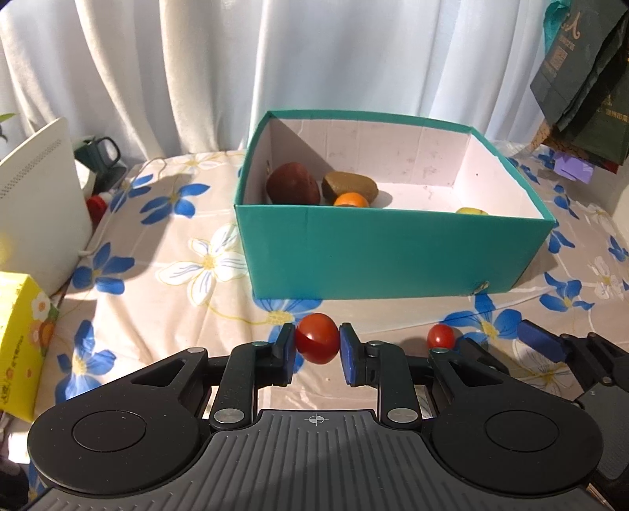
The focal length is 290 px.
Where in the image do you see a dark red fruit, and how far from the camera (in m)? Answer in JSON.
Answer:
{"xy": [293, 184], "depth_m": 0.307}

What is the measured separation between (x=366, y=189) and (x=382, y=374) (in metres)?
0.29

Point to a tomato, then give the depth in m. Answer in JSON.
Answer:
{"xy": [317, 342], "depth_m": 0.130}

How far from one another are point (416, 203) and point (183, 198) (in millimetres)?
323

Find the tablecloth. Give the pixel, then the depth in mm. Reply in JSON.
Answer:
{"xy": [164, 298], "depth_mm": 267}

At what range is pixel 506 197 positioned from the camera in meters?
0.28

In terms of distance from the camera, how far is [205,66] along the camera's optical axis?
0.34 metres

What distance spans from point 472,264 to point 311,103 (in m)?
0.36

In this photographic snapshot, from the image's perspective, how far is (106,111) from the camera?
1.228ft

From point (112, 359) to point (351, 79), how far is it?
513mm

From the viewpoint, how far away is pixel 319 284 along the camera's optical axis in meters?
0.26

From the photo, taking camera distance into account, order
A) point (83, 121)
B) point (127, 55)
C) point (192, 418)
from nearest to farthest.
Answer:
point (192, 418), point (127, 55), point (83, 121)

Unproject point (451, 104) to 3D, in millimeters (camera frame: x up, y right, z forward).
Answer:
(305, 269, 475)

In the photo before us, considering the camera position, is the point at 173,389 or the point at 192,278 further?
the point at 192,278

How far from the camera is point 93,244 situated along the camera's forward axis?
0.32 m

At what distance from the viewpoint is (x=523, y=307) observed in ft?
0.88

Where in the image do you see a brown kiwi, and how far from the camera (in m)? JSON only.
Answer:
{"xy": [350, 184], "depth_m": 0.344}

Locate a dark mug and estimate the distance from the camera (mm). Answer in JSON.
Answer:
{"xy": [100, 153], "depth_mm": 394}

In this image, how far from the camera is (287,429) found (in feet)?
0.18

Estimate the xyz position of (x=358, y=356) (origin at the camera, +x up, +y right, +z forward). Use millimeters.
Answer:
(-36, 16, 104)

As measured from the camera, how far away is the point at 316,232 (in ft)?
0.69

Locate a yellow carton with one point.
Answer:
[20,341]

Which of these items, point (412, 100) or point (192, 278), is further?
point (412, 100)
